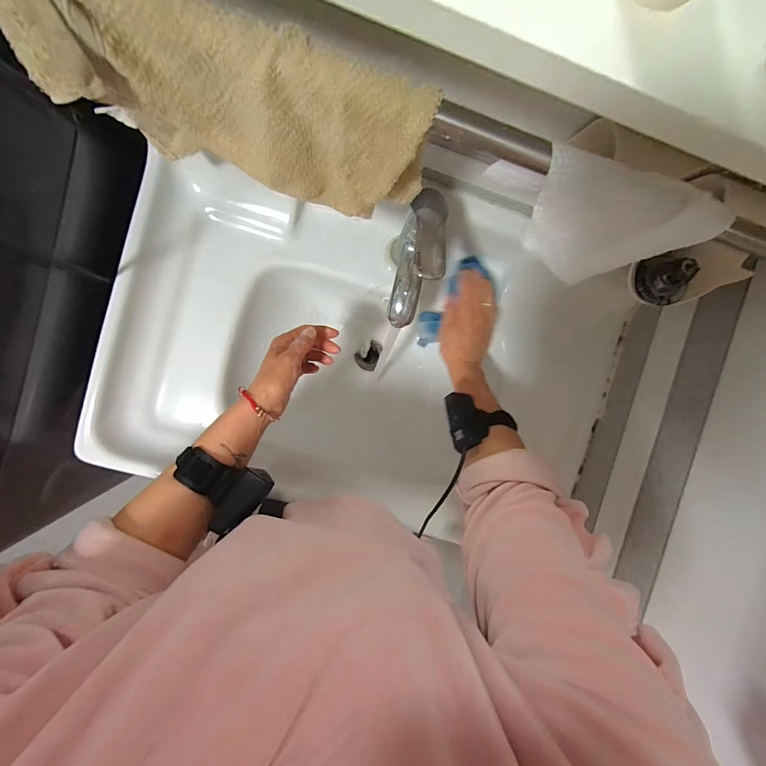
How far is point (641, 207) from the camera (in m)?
0.262
